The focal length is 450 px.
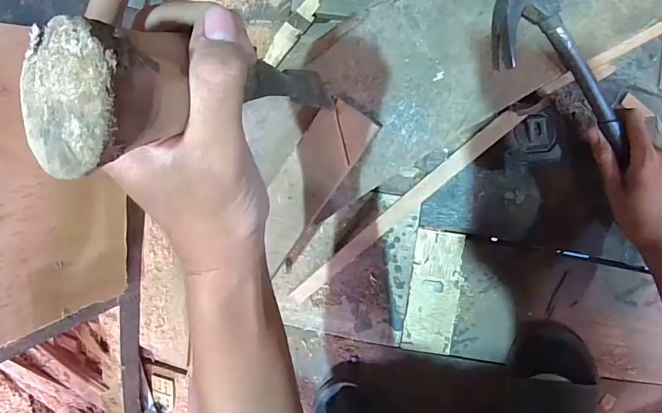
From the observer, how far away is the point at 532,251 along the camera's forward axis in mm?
437

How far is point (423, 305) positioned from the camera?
1.572 ft

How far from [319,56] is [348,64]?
28 millimetres

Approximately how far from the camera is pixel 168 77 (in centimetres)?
13.8

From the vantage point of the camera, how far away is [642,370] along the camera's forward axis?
0.415 meters

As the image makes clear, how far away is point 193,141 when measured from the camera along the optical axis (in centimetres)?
15.7

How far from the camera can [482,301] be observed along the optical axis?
460 mm

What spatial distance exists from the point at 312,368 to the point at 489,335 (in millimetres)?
219

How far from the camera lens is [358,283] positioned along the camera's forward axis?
0.493 meters

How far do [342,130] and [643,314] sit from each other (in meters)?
0.395

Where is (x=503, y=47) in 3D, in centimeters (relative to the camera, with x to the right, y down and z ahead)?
(12.6, -12.4, 30.7)

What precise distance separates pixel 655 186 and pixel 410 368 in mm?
336

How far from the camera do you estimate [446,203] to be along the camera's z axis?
0.455 m

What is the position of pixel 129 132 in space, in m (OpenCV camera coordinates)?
(-0.062, -0.024, 0.127)

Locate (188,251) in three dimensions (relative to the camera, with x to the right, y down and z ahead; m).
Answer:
(-0.063, 0.019, 0.191)

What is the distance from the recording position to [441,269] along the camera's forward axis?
46.7cm
